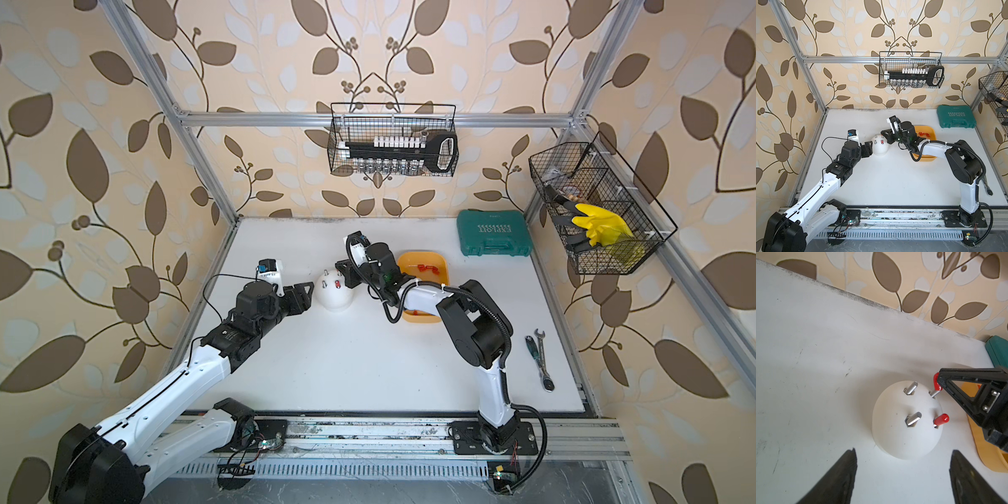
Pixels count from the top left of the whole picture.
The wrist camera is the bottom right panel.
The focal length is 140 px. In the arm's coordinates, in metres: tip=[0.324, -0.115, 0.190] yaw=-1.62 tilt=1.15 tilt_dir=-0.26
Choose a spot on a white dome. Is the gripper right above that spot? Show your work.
White dome: at (905, 441)
Spot straight below the gripper: (856, 474)
Offset right in the image: about 0.041 m
Offset up in the image: about 0.030 m
Image right, in the arm's axes = (cos(yaw), sin(yaw)) = (cos(-1.62), sin(-1.62)) = (-0.049, -0.999)
Image up, in the arm's axes = (-sin(yaw), cos(yaw)) = (0.999, -0.049)
Move = offset right * image right + offset up * image up = 0.041 * (-0.049, -0.999) + 0.030 * (0.999, -0.049) = (0.028, -0.042) m
Target = tip + move = (0.324, -0.115) + (0.028, -0.042) = (0.352, -0.157) m
Distance to move = sqrt(0.028^2 + (-0.042)^2) = 0.050 m
Lined up (within 0.02 m)? 0.050 >= 0.02, so no
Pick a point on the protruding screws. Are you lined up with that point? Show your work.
Protruding screws: at (933, 394)
Spot straight below the gripper: (856, 474)
Offset right in the image: about 0.076 m
Offset up in the image: about 0.091 m
Image right, in the arm's axes = (cos(yaw), sin(yaw)) = (cos(-1.62), sin(-1.62)) = (-0.049, -0.999)
Image up, in the arm's axes = (-sin(yaw), cos(yaw)) = (0.999, -0.049)
Move = offset right * image right + offset up * image up = 0.076 * (-0.049, -0.999) + 0.091 * (0.999, -0.049) = (0.087, -0.080) m
Target = tip + move = (0.324, -0.115) + (0.087, -0.080) = (0.411, -0.195) m
Distance to move = sqrt(0.087^2 + (-0.080)^2) = 0.118 m
Lined up (within 0.02 m)? 0.118 >= 0.02, so no
